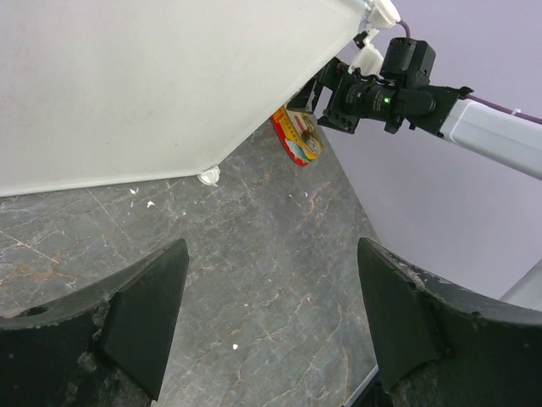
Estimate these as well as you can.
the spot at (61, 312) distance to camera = 7 centimeters.
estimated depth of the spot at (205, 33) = 23 centimeters.
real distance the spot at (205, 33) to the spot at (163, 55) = 3 centimeters.
